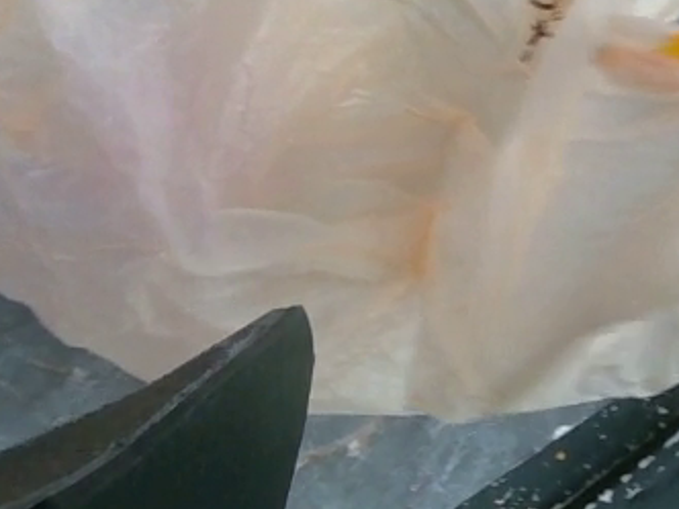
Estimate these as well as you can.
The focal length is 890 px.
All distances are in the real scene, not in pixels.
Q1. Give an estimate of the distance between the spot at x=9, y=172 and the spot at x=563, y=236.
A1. 13.4 centimeters

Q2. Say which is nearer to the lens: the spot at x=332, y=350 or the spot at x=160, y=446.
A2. the spot at x=160, y=446

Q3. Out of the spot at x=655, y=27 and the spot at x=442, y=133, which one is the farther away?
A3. the spot at x=442, y=133

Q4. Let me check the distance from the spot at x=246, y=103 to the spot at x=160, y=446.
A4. 12.2 centimeters

